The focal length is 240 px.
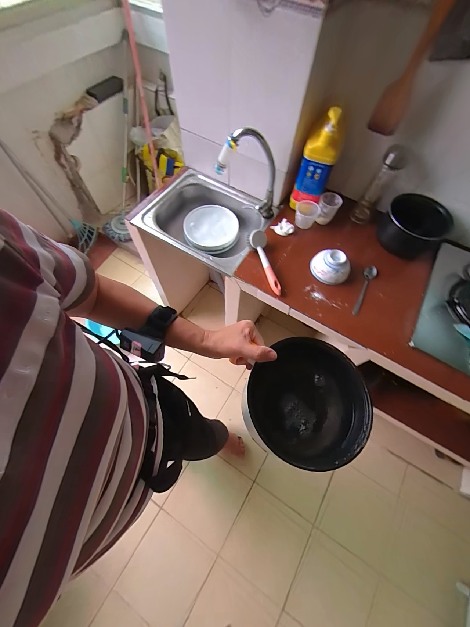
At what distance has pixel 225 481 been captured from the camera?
3.773ft

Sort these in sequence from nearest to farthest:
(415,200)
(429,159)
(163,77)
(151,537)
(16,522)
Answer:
1. (16,522)
2. (429,159)
3. (415,200)
4. (151,537)
5. (163,77)

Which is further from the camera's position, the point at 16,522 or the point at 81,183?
the point at 81,183

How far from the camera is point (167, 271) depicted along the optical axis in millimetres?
1228

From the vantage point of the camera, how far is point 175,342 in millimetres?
396

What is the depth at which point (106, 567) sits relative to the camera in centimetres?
96.2

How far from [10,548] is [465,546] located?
1708 millimetres

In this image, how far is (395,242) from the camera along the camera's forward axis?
748 mm

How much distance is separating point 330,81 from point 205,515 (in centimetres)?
170.0

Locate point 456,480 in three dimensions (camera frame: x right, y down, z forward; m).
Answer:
(1.044, 0.789, 1.142)

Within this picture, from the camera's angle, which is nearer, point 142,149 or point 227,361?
point 227,361

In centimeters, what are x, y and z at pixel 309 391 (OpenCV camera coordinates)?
(11.9, 12.4, 38.6)

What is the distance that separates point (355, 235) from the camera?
814 mm

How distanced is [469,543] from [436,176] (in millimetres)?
1517

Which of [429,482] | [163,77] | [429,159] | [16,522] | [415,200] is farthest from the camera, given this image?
[163,77]

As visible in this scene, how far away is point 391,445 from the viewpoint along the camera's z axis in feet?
3.94

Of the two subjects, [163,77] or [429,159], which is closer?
[429,159]

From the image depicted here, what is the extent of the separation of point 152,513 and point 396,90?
1655 millimetres

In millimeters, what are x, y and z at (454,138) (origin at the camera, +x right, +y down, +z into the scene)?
(539, -430, 594)

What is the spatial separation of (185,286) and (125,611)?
1.32 m

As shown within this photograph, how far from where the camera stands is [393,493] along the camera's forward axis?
1.17 metres

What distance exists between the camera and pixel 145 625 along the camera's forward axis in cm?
88.9

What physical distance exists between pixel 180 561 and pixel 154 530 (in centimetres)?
15.9
